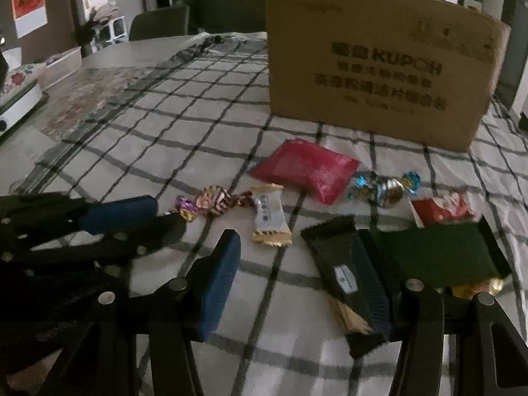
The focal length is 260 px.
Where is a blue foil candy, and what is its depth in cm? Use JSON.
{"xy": [384, 189], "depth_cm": 18.4}
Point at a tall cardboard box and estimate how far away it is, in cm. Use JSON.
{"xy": [375, 61], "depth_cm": 21.3}
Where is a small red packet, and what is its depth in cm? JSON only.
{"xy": [442, 208], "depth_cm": 16.6}
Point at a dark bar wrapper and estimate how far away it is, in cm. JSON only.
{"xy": [340, 266], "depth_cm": 14.5}
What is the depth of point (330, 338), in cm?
11.8
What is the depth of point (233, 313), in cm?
13.0
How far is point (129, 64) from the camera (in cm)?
54.3
